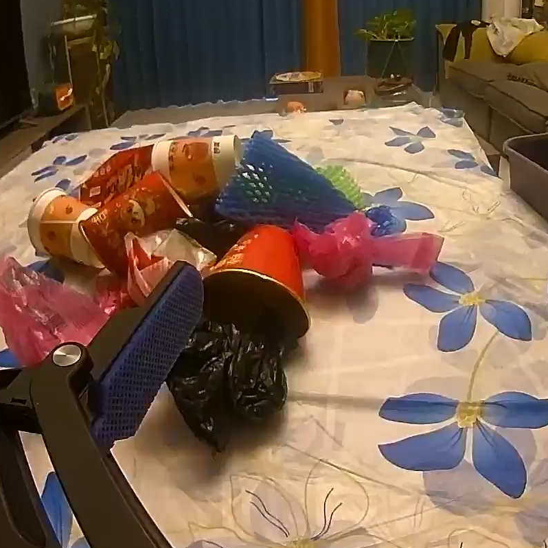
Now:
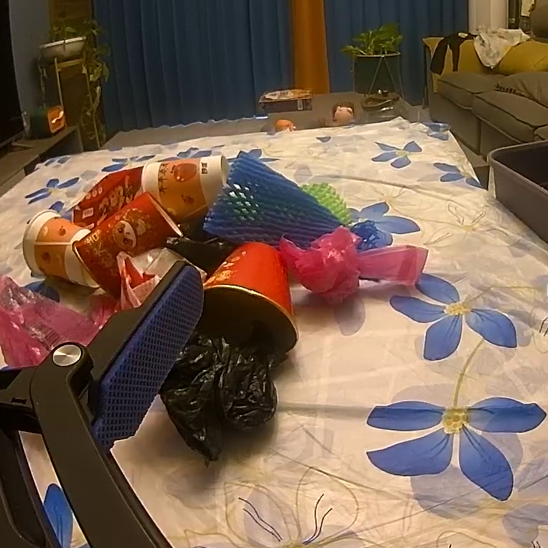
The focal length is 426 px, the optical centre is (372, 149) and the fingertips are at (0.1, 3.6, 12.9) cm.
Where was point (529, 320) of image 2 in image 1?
[544, 313]
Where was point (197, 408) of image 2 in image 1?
[205, 397]
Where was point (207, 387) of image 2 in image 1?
[216, 376]
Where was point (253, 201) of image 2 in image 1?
[267, 183]
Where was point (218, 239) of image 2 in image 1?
[229, 220]
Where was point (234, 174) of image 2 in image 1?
[248, 155]
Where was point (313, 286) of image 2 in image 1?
[326, 271]
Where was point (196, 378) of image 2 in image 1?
[205, 366]
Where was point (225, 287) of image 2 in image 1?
[236, 271]
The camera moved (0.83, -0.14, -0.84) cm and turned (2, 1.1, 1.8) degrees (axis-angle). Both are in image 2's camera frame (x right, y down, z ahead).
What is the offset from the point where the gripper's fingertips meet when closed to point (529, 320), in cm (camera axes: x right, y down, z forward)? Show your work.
Match in image 1: (544, 313)
Lens distortion: too large to triangulate
Depth ≈ 29.6 cm
Right of the camera ≈ 12.2 cm
Down from the camera ≈ 13.3 cm
From the fingertips = (right, down, depth) − fingertips = (12.2, 13.3, 29.6) − (0.1, 3.6, 12.9) = (12.1, 9.7, 16.7) cm
Between the fingers? no
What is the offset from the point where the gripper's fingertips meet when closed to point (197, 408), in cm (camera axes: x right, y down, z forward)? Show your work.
Match in image 1: (205, 397)
Lens distortion: too large to triangulate
Depth ≈ 18.1 cm
Right of the camera ≈ -9.3 cm
Down from the camera ≈ 13.7 cm
From the fingertips = (right, down, depth) − fingertips = (-9.3, 13.7, 18.1) − (0.1, 3.6, 12.9) = (-9.4, 10.1, 5.2) cm
Between the fingers? no
